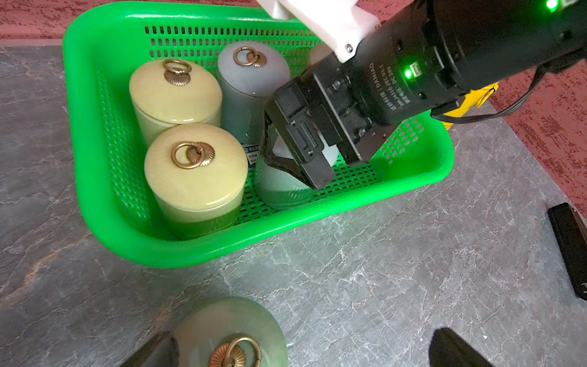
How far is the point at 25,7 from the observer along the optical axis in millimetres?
346

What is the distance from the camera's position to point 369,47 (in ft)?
0.528

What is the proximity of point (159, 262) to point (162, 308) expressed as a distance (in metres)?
0.098

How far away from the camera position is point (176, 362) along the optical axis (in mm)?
98

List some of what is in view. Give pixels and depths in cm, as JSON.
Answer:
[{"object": "pale blue canister", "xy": [281, 191], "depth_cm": 28.0}, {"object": "green canister", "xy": [226, 366], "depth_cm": 15.4}]

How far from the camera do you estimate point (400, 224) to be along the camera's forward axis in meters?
0.364

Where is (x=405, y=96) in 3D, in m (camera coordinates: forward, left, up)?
(0.149, -0.064, 0.046)

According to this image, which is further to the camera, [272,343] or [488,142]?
[488,142]

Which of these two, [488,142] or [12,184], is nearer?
[12,184]

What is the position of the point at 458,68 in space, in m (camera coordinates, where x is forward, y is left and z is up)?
(0.124, -0.079, 0.051)

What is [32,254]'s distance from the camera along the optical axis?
241mm

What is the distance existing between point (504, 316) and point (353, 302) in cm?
22.2

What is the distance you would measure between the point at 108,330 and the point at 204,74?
0.231m

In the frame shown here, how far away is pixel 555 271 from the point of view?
0.401 metres

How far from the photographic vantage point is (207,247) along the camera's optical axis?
18.5 cm

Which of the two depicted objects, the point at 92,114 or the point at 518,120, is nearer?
the point at 92,114

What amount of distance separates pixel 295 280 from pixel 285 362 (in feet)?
0.378

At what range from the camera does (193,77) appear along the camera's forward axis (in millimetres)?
257
